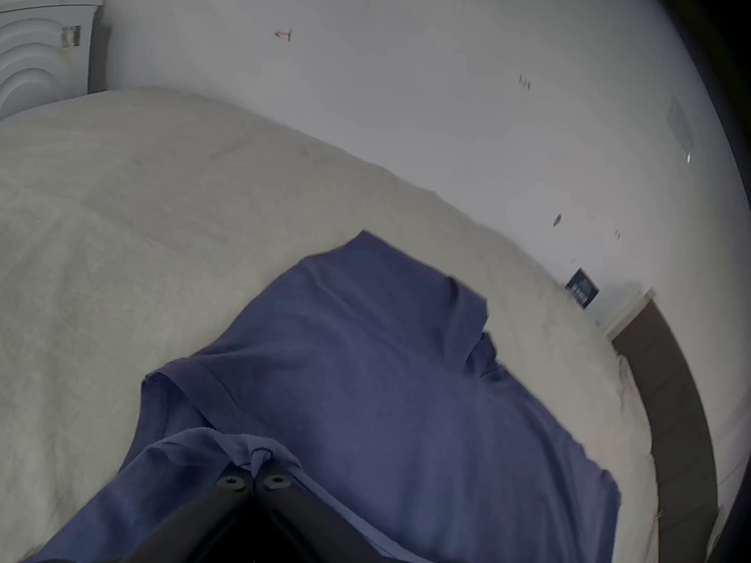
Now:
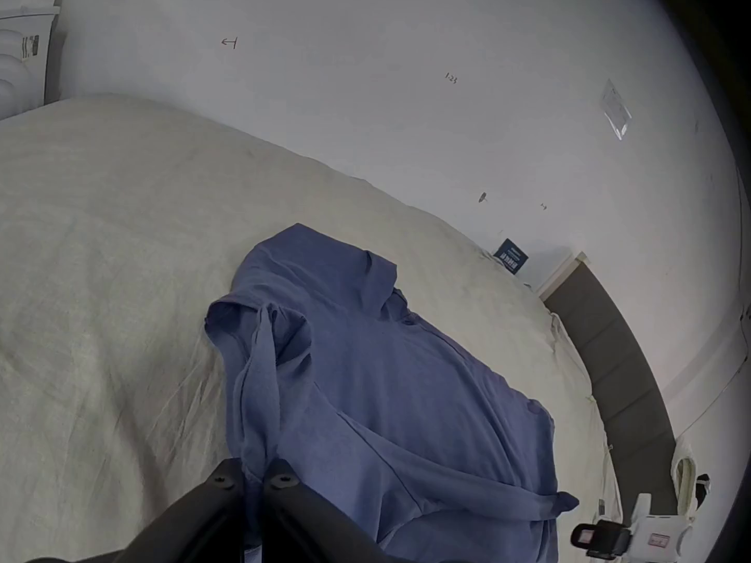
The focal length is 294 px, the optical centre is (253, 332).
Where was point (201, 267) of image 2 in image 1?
[218, 285]
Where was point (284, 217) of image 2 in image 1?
[344, 224]
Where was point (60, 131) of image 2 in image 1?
[87, 120]
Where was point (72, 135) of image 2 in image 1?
[99, 124]
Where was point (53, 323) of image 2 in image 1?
[3, 350]
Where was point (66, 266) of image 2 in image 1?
[38, 274]
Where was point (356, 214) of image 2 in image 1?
[428, 229]
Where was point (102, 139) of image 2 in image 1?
[131, 128]
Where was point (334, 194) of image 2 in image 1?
[402, 203]
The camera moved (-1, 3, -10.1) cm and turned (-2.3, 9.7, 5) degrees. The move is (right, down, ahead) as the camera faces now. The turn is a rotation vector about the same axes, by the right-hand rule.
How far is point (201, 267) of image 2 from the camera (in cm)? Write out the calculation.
Same point in image 1: (218, 285)
Lens distortion: small
With the camera's turn undone = (218, 285) rotated by (2.3, -9.7, -5) degrees = (161, 276)
Parallax in x = 161 - 201 = -40 px
Pixels from centre = 161 - 253 = -92 px
Depth = (focal length · move right - pixels from centre · move ahead) / parallax = (294 · (-1) - (-92) · (-10.1)) / (-40) = (-294 - 929.2) / (-40) = -1223.2 / (-40) = 30.6 cm
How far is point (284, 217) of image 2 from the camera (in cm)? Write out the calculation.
Same point in image 1: (344, 224)
Lens distortion: too large to triangulate
Depth ≈ 44.6 cm
